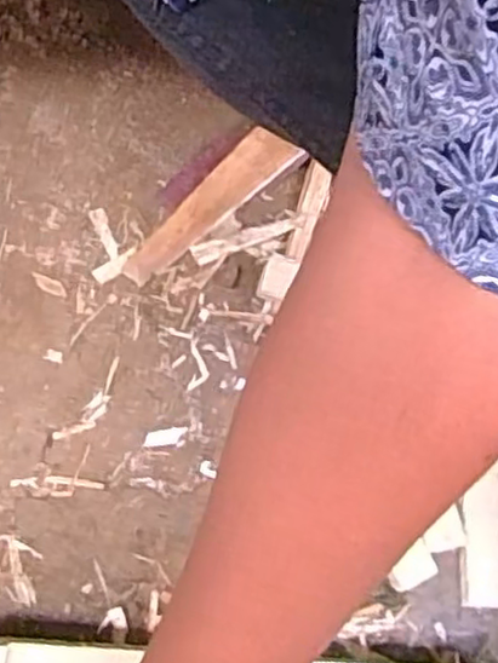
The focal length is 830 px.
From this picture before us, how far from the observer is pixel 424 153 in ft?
0.723

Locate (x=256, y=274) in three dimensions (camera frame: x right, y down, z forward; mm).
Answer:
(4, -37, 532)

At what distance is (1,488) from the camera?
47.7 centimetres

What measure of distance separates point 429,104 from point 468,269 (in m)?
0.049

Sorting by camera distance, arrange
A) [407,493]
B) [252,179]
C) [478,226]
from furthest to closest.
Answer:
[252,179] → [407,493] → [478,226]

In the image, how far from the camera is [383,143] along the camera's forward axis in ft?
0.767

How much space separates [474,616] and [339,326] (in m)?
0.314

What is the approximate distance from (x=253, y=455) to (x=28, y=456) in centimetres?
23.3

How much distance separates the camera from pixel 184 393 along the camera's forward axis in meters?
0.507

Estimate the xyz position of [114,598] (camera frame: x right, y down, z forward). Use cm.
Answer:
(-7.7, 15.1, 47.0)

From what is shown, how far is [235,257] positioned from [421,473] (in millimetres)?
295

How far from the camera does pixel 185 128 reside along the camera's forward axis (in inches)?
22.18

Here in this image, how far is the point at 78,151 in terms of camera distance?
542 mm

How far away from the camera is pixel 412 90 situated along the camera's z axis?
0.215 m

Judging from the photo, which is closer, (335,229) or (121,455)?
(335,229)

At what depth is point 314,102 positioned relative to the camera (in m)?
0.309

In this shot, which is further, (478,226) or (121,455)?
(121,455)

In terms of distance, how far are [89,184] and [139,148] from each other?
0.045m

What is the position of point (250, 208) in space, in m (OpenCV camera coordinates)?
(0.000, -0.082, 0.548)

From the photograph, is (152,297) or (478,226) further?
(152,297)

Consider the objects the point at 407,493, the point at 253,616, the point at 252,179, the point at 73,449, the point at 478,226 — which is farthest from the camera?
the point at 252,179

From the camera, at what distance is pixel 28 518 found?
1.562 feet

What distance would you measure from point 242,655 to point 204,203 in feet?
1.010
